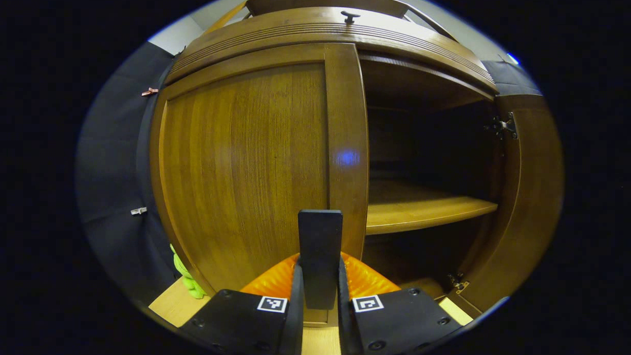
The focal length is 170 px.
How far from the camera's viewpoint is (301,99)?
0.441 ft

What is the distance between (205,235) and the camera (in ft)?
0.57

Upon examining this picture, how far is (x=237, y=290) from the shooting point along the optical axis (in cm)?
19.5

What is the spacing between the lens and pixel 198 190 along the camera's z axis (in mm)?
160

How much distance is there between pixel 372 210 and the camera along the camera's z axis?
206mm

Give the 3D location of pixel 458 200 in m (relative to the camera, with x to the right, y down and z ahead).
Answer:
(0.252, 0.045, 0.205)

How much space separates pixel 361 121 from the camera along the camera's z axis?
5.30 inches

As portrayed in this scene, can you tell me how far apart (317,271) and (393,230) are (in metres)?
0.10

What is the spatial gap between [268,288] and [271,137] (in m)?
0.14

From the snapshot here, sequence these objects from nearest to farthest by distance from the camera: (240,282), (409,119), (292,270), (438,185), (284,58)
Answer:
(292,270)
(284,58)
(240,282)
(438,185)
(409,119)

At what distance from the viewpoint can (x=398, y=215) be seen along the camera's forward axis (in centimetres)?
18.4

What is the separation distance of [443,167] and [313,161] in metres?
0.37

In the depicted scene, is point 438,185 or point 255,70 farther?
point 438,185

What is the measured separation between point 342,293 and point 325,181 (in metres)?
0.10

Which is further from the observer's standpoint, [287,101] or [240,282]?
[240,282]

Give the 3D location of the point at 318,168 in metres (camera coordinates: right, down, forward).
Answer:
(0.003, -0.009, 0.146)

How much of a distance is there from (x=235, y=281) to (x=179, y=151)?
23.1cm

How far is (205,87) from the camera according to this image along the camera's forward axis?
0.14m

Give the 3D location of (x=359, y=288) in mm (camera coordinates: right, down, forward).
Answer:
(27, 77, 75)

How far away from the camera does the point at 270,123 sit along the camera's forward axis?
14.0cm

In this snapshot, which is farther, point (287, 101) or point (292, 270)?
point (287, 101)

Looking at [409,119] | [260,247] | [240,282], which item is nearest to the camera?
[260,247]

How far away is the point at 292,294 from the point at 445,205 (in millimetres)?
247
